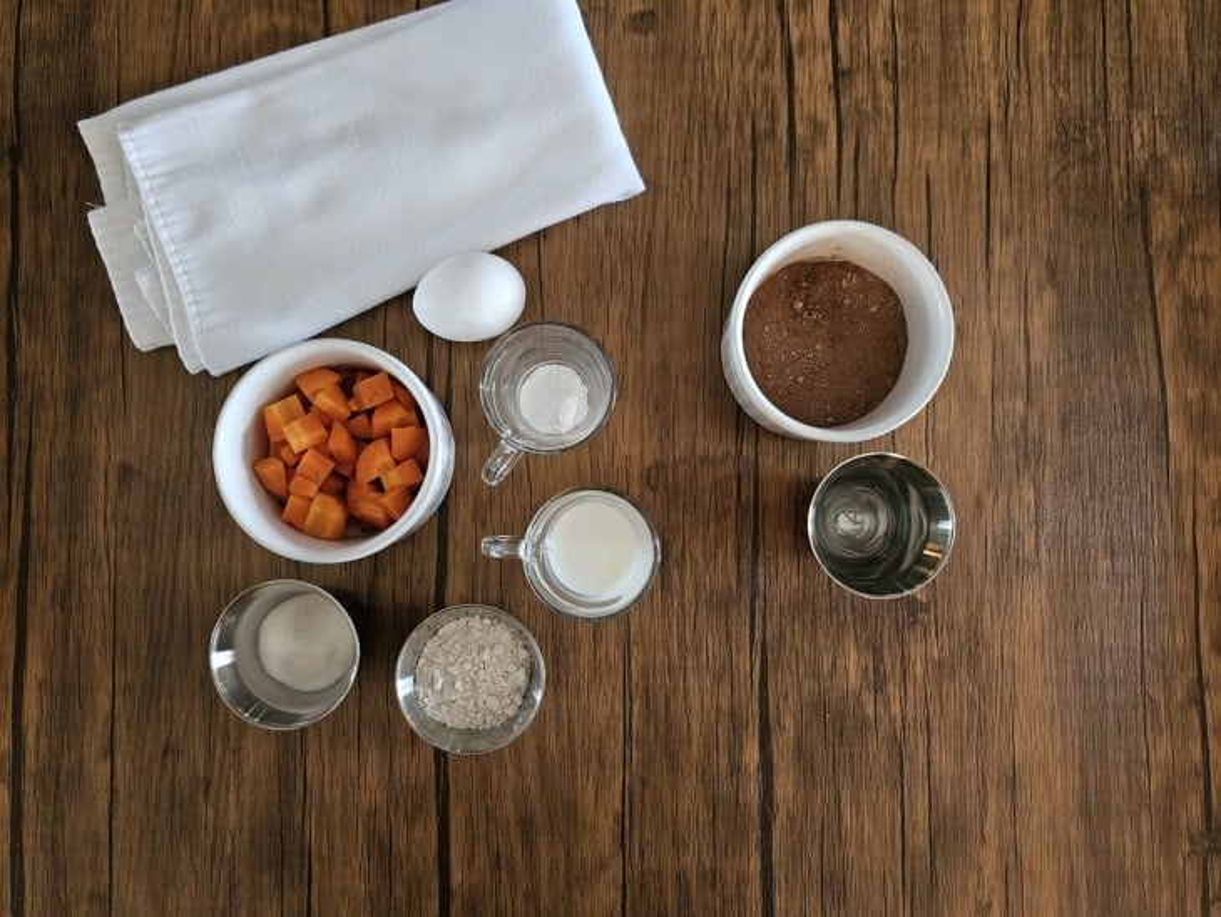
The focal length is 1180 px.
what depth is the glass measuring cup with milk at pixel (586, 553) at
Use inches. About 22.9 in.
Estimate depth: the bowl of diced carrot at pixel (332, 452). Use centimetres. That's 57.6 cm.
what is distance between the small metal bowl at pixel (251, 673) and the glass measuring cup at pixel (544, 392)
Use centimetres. approx 20.1 cm
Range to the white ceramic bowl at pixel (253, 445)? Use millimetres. Depth: 574 mm.
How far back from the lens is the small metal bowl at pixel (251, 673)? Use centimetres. Close to 58.8 cm.
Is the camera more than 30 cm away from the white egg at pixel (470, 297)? Yes.
